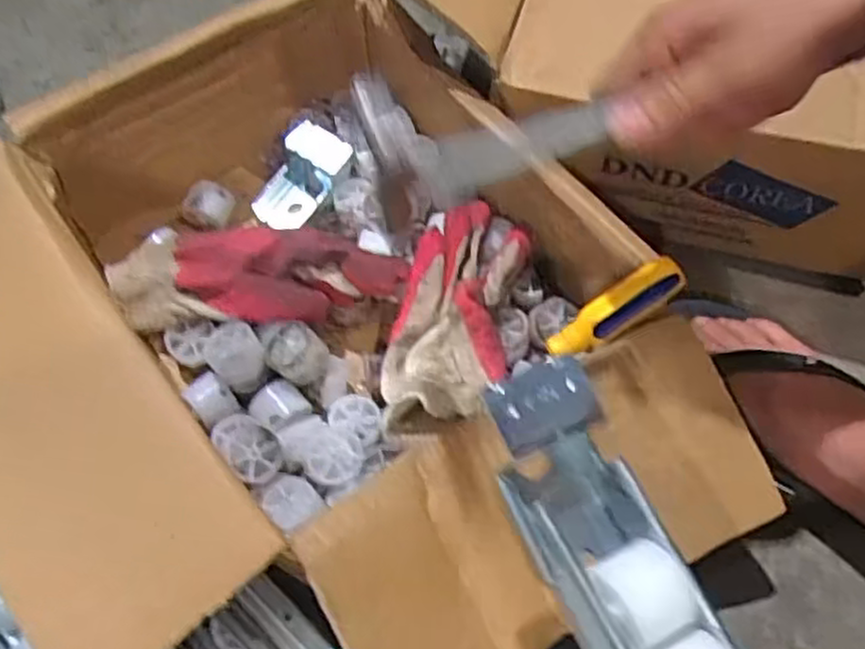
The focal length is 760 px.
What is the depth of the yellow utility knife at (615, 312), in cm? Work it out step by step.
Edges: (548, 354), (679, 267)
Physical size across the view ≈ 9.0 cm
Apparent size = √((679 − 548)² + (354 − 267)²) = 157 px
Distance from the camera = focal length × physical size ÷ apparent size = 760 × 9.0 ÷ 157 = 43.6 cm
